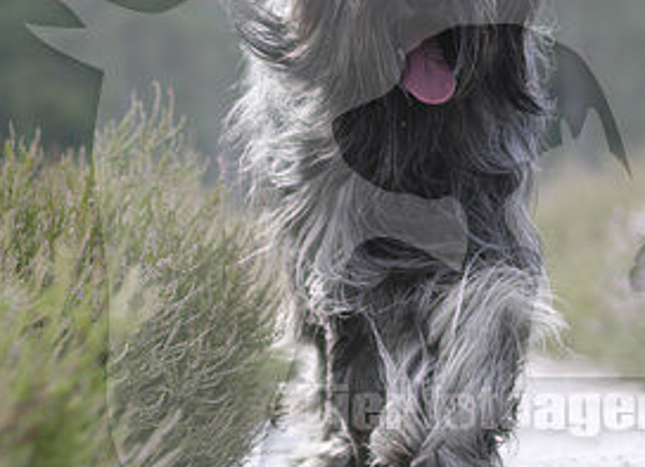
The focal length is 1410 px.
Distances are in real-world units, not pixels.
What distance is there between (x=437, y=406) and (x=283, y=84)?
1331mm

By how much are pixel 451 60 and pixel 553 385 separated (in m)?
4.59

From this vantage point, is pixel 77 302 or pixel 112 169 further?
pixel 112 169

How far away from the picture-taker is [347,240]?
482 centimetres

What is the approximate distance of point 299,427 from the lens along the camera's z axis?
5569mm

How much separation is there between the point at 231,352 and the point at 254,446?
0.51 m

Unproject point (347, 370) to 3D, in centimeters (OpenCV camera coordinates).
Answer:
(9, 49, 509)

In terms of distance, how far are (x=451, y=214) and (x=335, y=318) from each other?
0.59 meters

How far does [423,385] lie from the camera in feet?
15.1

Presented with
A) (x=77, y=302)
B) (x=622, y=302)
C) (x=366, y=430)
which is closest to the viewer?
(x=77, y=302)

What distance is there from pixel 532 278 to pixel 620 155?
6.39ft

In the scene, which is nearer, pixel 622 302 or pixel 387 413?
pixel 387 413

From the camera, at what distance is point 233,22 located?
16.9 ft

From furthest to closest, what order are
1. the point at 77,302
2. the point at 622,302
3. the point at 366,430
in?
1. the point at 622,302
2. the point at 366,430
3. the point at 77,302

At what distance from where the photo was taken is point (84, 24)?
38.2ft

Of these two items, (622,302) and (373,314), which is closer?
(373,314)

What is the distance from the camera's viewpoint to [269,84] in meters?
5.21

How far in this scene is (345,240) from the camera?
482 centimetres

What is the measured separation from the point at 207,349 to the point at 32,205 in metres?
0.77

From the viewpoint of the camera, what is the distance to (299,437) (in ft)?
19.1

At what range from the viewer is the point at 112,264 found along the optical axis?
4.30 metres

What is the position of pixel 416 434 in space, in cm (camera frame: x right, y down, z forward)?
(30, 65, 451)

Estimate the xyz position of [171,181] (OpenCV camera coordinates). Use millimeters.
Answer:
(-575, -200, 5548)
